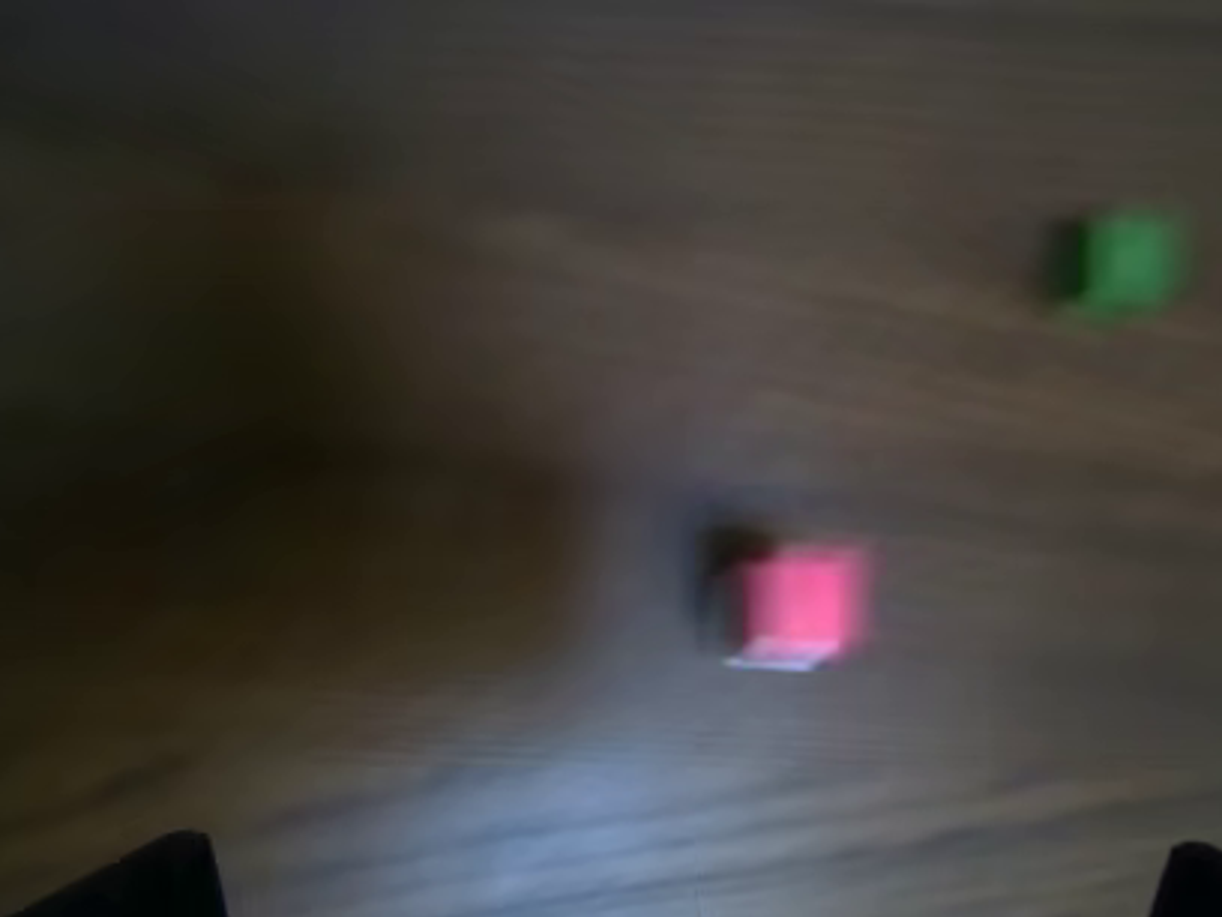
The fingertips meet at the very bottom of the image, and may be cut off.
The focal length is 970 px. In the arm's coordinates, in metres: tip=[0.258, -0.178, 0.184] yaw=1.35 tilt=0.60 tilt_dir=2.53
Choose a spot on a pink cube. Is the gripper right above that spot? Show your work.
Pink cube: at (801, 600)
Where the gripper would land: (521, 715)
Error right in the picture ≈ 0.070 m
Error up in the picture ≈ 0.035 m
Picture right, in the arm's axes = (cos(yaw), sin(yaw)) = (cos(1.35), sin(1.35)) = (0.219, 0.976)
Picture up, in the arm's axes = (-sin(yaw), cos(yaw)) = (-0.976, 0.219)
Move = error right × picture right + error up × picture up = 0.070 × (0.219, 0.976) + 0.035 × (-0.976, 0.219) = (-0.019, 0.076) m
Target = tip + move = (0.258, -0.178) + (-0.019, 0.076) = (0.239, -0.102) m
Length of the move = √((-0.019)² + 0.076²) = 0.078 m
Lined up (within 0.02 m)? 0.078 ≥ 0.02, so no
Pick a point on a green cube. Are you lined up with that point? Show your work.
Green cube: at (1121, 262)
Where the gripper would land: (521, 715)
Error right in the picture ≈ 0.184 m
Error up in the picture ≈ 0.150 m
Picture right, in the arm's axes = (cos(yaw), sin(yaw)) = (cos(1.35), sin(1.35)) = (0.219, 0.976)
Picture up, in the arm's axes = (-sin(yaw), cos(yaw)) = (-0.976, 0.219)
Move = error right × picture right + error up × picture up = 0.184 × (0.219, 0.976) + 0.150 × (-0.976, 0.219) = (-0.106, 0.212) m
Target = tip + move = (0.258, -0.178) + (-0.106, 0.212) = (0.152, 0.034) m
Length of the move = √((-0.106)² + 0.212²) = 0.237 m
Lined up (within 0.02 m)? 0.237 ≥ 0.02, so no
